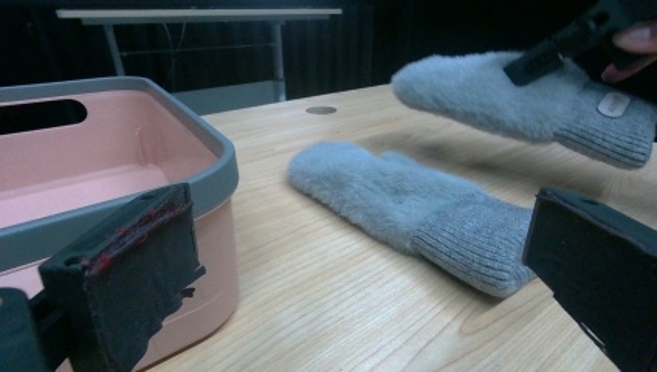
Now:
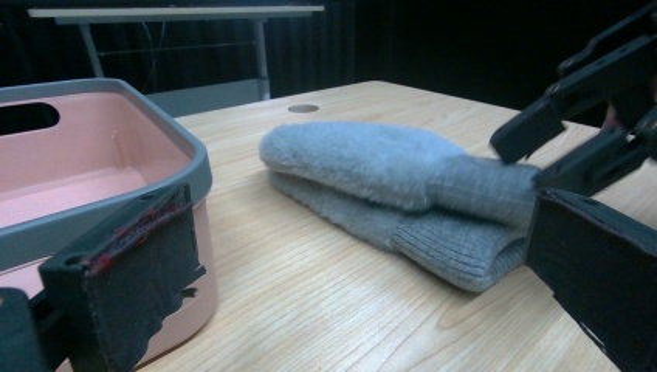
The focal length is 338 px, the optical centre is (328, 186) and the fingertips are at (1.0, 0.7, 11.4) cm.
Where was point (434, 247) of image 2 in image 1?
[457, 250]
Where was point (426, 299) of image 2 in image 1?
[448, 304]
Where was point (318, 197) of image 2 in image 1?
[339, 197]
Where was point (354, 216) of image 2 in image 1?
[374, 217]
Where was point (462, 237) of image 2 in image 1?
[485, 240]
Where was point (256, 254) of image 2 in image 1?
[276, 253]
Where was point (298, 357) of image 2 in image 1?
[319, 357]
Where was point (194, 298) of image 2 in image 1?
[209, 296]
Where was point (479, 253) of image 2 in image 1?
[503, 256]
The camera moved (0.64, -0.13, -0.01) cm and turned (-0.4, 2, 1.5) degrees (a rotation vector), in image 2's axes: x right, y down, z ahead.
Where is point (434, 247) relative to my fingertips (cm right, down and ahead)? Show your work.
Same point in image 1: (457, 250)
Lens distortion: small
With the camera's turn undone = (457, 250) rotated by (0.4, -2, -1.5) degrees = (445, 244)
Parallax in x = 445 − 434 = 11 px
Pixels from centre = 445 − 328 = 117 px
Depth = (focal length × move right − pixels from centre × move ahead) ÷ parallax = (338 × 0.64 − 117 × (-0.01)) ÷ 11 = (216.32 − (-1.17)) ÷ 11 = 217.49 ÷ 11 = 19.8 cm
Right of the camera = (x − centre x) × depth ÷ focal length = (434 − 328) × 19.8 ÷ 338 = 6.2 cm
Down from the camera = (y − centre y) × depth ÷ focal length = (247 − 186) × 19.8 ÷ 338 = 3.6 cm
Offset = (right, down, depth) − fingertips = (6.2, 3.6, 19.8) − (1.0, 0.7, 11.4) = (5.2, 2.9, 8.4) cm
Between the fingers? no
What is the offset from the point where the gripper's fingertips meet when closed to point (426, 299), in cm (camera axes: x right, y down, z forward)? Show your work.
Same point in image 1: (448, 304)
Lens distortion: small
With the camera's turn undone = (448, 304) rotated by (0.4, -2, -1.5) degrees = (438, 297)
Parallax in x = 438 − 426 = 12 px
Pixels from centre = 438 − 328 = 110 px
Depth = (focal length × move right − pixels from centre × move ahead) ÷ parallax = (338 × 0.64 − 110 × (-0.01)) ÷ 12 = (216.32 − (-1.1)) ÷ 12 = 217.42 ÷ 12 = 18.1 cm
Right of the camera = (x − centre x) × depth ÷ focal length = (426 − 328) × 18.1 ÷ 338 = 5.2 cm
Down from the camera = (y − centre y) × depth ÷ focal length = (299 − 186) × 18.1 ÷ 338 = 6.1 cm
Offset = (right, down, depth) − fingertips = (5.2, 6.1, 18.1) − (1.0, 0.7, 11.4) = (4.2, 5.4, 6.7) cm
Between the fingers? no
